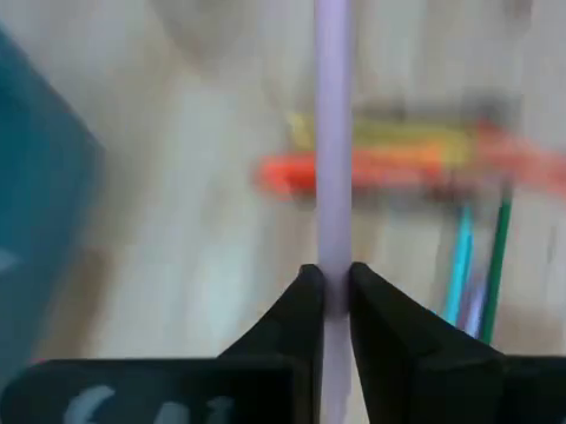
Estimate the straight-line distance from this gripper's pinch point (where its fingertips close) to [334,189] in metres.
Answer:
0.030

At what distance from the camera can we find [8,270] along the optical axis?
0.916ft

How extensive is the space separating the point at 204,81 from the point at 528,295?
0.948 feet

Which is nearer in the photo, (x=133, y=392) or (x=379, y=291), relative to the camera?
(x=133, y=392)

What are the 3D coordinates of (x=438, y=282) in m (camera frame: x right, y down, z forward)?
(0.108, 0.049, 0.260)

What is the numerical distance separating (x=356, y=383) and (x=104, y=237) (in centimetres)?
20.6

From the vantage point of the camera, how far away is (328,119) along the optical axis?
0.090 metres

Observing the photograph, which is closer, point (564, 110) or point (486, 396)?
point (486, 396)

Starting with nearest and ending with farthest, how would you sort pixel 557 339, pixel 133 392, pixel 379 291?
1. pixel 133 392
2. pixel 379 291
3. pixel 557 339

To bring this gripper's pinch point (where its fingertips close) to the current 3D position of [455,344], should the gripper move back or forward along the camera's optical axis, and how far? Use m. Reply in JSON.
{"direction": "back", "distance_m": 0.049}

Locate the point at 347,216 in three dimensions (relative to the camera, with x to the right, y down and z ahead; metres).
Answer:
(0.016, 0.001, 0.096)

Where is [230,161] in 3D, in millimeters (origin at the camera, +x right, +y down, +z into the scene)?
(-39, -38, 293)

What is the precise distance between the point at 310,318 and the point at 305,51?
28.4cm

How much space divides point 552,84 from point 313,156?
19.7 centimetres

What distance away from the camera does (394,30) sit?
31.0cm

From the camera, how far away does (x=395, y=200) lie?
0.275 m

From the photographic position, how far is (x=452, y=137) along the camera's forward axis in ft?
0.928

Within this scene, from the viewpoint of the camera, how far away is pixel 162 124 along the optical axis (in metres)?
0.304

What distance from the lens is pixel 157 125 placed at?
0.305m

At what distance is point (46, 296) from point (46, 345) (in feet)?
0.131

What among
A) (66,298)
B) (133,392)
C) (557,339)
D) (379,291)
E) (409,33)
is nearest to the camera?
(133,392)

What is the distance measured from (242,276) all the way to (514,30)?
29.3 cm

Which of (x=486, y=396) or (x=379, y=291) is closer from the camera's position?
(x=486, y=396)

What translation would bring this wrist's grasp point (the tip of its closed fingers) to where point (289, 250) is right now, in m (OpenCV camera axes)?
(-0.010, 0.007, 0.164)

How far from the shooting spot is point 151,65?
318 millimetres

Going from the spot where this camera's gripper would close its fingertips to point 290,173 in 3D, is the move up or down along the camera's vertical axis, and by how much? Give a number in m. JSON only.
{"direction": "up", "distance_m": 0.048}

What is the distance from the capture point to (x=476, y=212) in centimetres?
26.9
